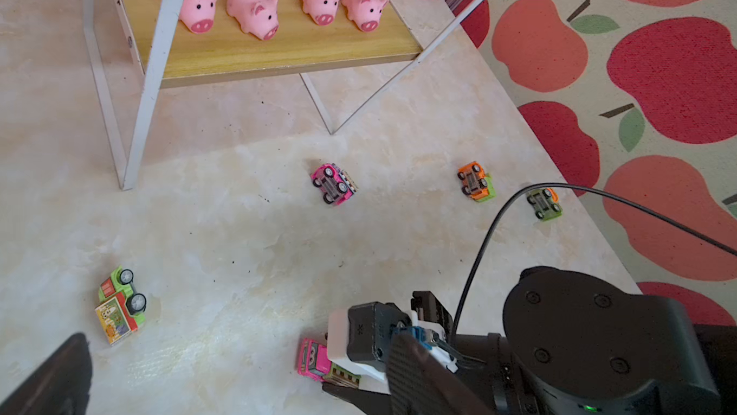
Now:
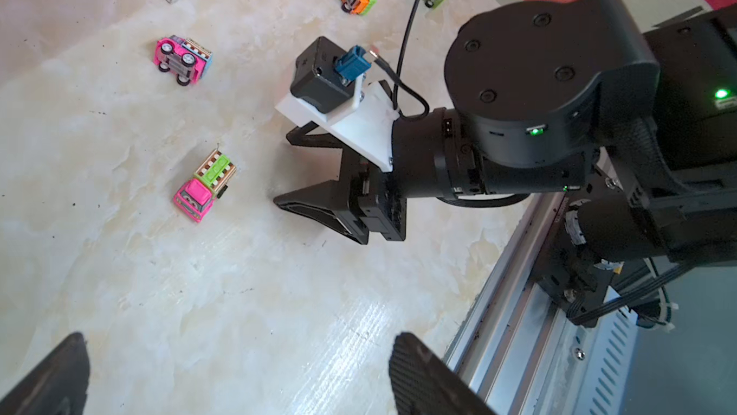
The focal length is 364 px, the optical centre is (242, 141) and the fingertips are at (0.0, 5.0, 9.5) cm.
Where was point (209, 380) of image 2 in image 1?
out of view
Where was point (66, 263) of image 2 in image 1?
[217, 306]
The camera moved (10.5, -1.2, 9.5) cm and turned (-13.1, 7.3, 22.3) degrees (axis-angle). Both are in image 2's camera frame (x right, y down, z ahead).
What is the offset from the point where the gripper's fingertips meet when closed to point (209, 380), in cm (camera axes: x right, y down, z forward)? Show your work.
Match in image 1: out of view, so can't triangulate
Depth by eye ≈ 26.5 cm
Right of the camera ≈ -2.4 cm
Down from the camera ≈ 16.2 cm
Offset = (right, down, depth) - fingertips = (-2.4, 16.2, 26.5) - (0.0, 5.0, 9.5) = (-2.4, 11.2, 17.0) cm
Between the fingers? no
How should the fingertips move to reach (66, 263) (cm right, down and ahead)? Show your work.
Match in image 1: (217, 306)
Lens distortion: small
Corrected for the turn = (217, 306) rotated by (13.1, -7.3, -22.3) degrees = (220, 222)
Disparity in x = 220 - 66 = 154 px
Pixels from centre = 220 - 242 = -22 px
Depth = (focal length · move right - pixels from centre · move ahead) / disparity = (364 · 10.5 - (-22) · 9.5) / 154 = (3822 - (-209)) / 154 = 4031 / 154 = 26.2 cm
Right of the camera ≈ -12.7 cm
Down from the camera ≈ 8.2 cm
Offset = (right, down, depth) - fingertips = (-12.7, 8.2, 26.2) - (0.0, 5.0, 9.5) = (-12.7, 3.2, 16.7) cm
Between the fingers? no
